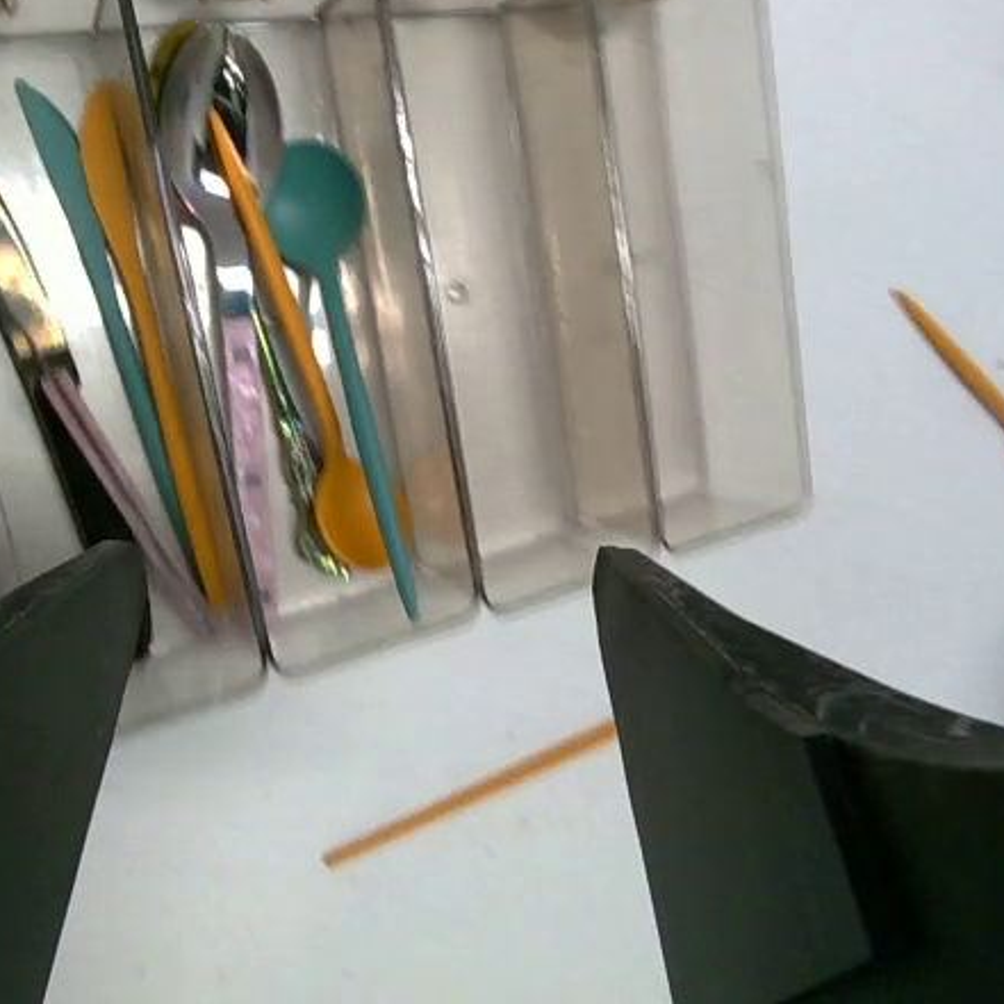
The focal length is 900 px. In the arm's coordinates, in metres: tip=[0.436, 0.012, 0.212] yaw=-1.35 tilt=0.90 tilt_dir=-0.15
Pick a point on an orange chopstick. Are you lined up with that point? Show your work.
Orange chopstick: pixel (376, 838)
Spot straight below the gripper: (169, 480)
Offset right in the picture ≈ 0.087 m
Offset up in the picture ≈ -0.158 m
Picture right, in the arm's axes = (cos(yaw), sin(yaw)) = (cos(-1.35), sin(-1.35)) = (0.219, -0.976)
Picture up, in the arm's axes = (-sin(yaw), cos(yaw)) = (0.976, 0.219)
Move = offset right × picture right + offset up × picture up = 0.087 × (0.219, -0.976) + (-0.158) × (0.976, 0.219) = (-0.135, -0.120) m
Target = tip + move = (0.436, 0.012) + (-0.135, -0.120) = (0.301, -0.108) m
Length of the move = √((-0.135)² + (-0.120)²) = 0.181 m
Lined up (within 0.02 m)? 0.181 ≥ 0.02, so no
